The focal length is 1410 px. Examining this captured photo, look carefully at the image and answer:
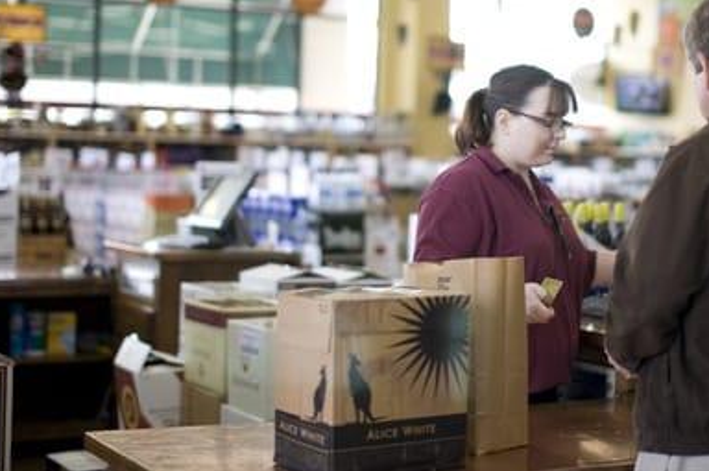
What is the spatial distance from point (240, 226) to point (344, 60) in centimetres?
915

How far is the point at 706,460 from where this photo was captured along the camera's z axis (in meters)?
2.45

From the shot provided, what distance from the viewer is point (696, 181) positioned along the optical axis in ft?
7.94

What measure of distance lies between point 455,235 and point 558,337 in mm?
383

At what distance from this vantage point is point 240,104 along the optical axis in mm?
15551

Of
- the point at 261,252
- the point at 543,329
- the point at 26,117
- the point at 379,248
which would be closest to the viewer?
the point at 543,329

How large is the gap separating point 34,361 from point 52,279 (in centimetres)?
40

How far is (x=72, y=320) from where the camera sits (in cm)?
690

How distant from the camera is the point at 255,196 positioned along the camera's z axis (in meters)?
8.86

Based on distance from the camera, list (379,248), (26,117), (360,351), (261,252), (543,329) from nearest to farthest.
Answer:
(360,351) < (543,329) < (261,252) < (379,248) < (26,117)

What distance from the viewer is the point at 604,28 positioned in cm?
1682

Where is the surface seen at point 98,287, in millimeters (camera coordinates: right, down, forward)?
(-1263, 255, 7032)

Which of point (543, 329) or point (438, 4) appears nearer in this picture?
point (543, 329)

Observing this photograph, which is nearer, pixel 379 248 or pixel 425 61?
pixel 379 248

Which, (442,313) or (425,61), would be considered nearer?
(442,313)

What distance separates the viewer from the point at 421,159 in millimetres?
13679

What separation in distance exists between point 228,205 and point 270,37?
29.4 ft

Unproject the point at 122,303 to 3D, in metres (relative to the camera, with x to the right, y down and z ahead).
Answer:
(-1.14, 0.33, 6.99)

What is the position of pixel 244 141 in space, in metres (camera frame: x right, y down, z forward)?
(-1.10, -0.94, 14.12)

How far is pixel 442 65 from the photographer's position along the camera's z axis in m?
15.2

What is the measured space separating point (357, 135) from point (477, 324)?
1208 centimetres

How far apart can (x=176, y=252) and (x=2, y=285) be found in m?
0.81

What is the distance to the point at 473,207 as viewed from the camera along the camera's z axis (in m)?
3.58
